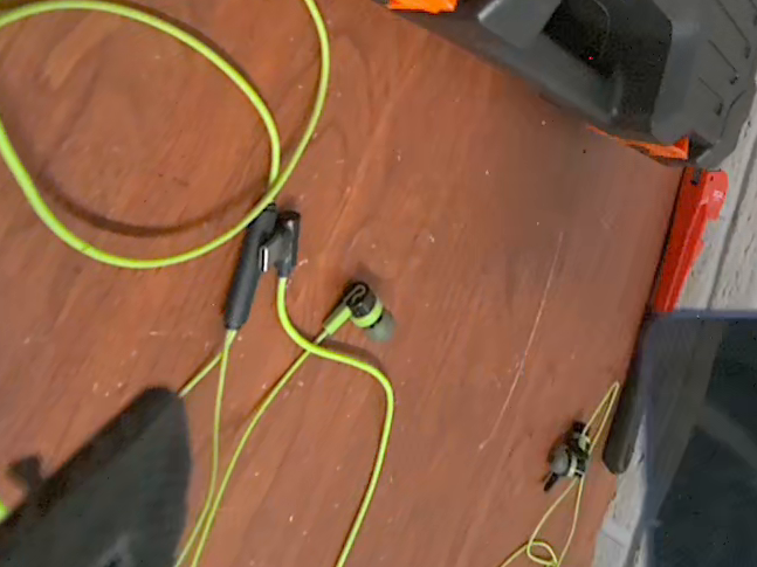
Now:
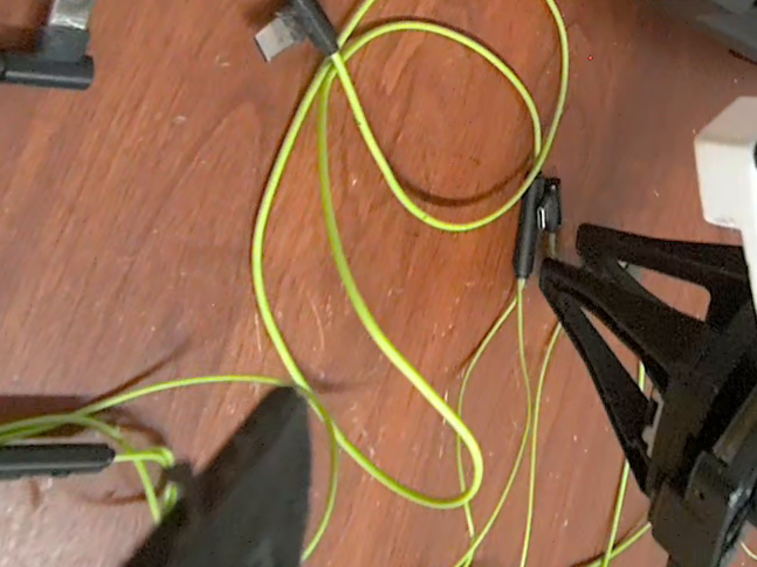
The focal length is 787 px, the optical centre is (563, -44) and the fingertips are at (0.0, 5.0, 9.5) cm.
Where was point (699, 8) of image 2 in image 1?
[475, 34]
